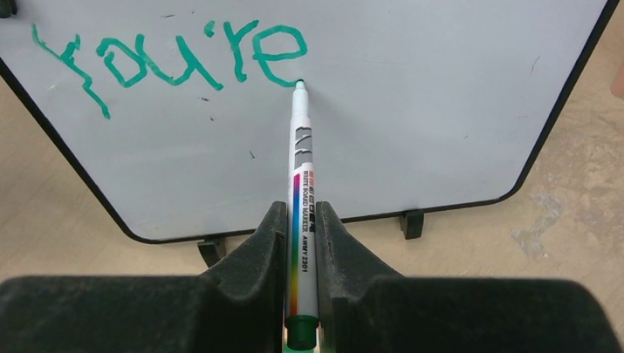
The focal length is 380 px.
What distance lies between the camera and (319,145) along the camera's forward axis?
23.2cm

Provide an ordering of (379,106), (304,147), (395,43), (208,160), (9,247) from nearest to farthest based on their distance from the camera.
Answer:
(304,147) < (395,43) < (379,106) < (208,160) < (9,247)

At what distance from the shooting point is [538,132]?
235 millimetres

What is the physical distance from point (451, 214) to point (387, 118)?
0.144m

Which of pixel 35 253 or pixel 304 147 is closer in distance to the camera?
pixel 304 147

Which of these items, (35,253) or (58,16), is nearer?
(58,16)

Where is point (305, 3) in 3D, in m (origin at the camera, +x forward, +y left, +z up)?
(0.165, 0.003, 0.077)

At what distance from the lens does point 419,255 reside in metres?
0.319

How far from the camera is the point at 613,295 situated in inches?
12.55

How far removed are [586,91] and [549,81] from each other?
0.578 ft

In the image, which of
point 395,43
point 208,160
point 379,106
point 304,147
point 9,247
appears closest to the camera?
point 304,147

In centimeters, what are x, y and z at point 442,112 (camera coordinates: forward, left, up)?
(21.8, -7.5, 3.7)

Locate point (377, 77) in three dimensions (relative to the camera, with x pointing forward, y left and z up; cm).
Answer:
(19.8, -3.4, 5.2)

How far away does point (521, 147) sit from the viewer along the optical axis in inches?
9.65

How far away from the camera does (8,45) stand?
0.171 meters

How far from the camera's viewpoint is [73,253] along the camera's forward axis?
12.28 inches

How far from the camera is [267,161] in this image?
23.9 cm

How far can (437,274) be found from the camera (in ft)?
1.042

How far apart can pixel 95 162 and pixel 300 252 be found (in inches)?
6.83

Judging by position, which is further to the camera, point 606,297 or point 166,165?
point 606,297

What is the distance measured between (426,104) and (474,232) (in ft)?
0.517

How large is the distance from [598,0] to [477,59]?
5.6 cm

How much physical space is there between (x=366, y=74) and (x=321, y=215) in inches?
3.93
